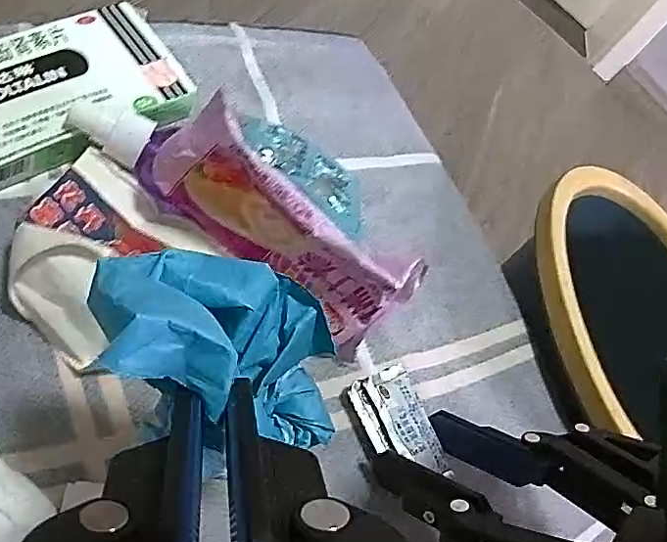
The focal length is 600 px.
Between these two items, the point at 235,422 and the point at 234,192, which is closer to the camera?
the point at 235,422

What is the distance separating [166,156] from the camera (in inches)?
8.75

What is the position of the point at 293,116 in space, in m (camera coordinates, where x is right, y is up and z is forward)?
(-0.021, 0.087, 0.334)

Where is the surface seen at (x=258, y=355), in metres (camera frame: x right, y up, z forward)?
(-0.016, -0.018, 0.127)

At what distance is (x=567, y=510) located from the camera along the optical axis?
0.964ft

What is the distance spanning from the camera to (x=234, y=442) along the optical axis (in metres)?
0.10

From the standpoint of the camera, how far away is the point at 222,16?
73.5 cm

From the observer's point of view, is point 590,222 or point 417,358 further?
point 590,222

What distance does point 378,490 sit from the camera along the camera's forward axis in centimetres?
24.9

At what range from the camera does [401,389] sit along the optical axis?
10.80 inches

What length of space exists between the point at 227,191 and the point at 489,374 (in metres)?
0.17

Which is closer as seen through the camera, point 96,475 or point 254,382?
point 254,382

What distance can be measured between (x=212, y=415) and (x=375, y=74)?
33.1 cm

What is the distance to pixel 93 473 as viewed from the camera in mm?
196

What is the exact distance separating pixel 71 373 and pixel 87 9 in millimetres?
575

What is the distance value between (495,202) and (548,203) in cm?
46.7

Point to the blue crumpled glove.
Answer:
(212,319)

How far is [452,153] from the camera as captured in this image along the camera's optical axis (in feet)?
2.72
